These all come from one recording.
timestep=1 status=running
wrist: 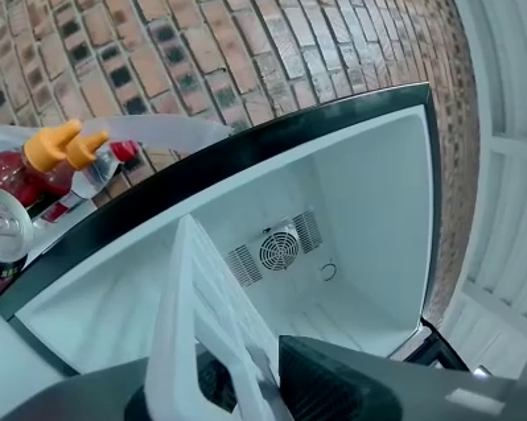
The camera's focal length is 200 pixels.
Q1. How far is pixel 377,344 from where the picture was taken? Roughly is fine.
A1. It's roughly 285mm from the lens.

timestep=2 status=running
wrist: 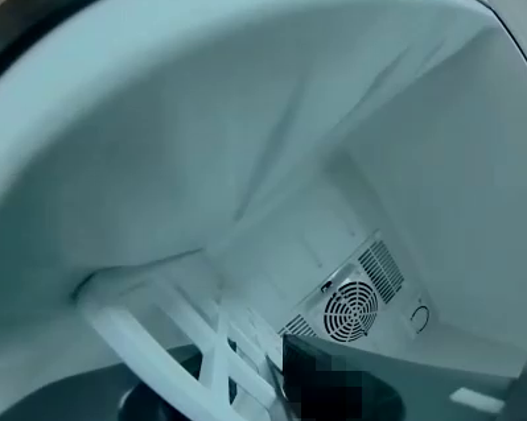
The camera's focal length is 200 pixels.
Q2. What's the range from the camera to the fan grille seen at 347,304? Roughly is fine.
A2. It's 217mm away.

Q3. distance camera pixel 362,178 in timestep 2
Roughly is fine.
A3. 248mm, roughly.

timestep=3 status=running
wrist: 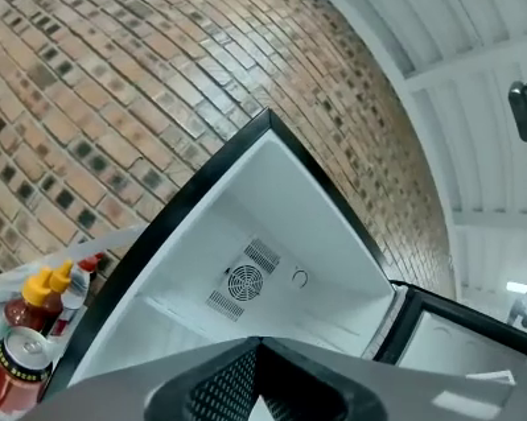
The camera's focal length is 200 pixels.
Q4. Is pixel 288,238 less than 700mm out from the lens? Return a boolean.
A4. true

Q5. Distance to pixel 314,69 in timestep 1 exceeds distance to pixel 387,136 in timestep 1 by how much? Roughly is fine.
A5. Depth difference is 253mm.

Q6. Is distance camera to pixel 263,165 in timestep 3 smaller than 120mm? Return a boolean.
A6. false

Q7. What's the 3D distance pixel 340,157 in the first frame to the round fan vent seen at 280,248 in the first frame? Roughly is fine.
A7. I'd say 192mm.

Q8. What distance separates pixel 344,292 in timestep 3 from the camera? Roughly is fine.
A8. Roughly 411mm.

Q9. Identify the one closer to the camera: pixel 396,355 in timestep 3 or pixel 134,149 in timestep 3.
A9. pixel 396,355 in timestep 3

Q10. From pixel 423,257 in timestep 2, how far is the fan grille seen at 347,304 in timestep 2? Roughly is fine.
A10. I'd say 135mm.

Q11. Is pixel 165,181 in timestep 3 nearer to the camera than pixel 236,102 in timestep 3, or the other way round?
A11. That's pixel 165,181 in timestep 3.

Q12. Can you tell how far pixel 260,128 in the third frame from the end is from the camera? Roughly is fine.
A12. Close to 121mm.

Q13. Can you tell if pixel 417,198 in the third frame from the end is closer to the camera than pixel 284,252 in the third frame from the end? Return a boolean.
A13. true

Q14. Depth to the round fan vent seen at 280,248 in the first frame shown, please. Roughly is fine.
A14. I'd estimate 374mm.

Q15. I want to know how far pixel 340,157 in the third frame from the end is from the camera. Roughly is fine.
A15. I'd say 296mm.

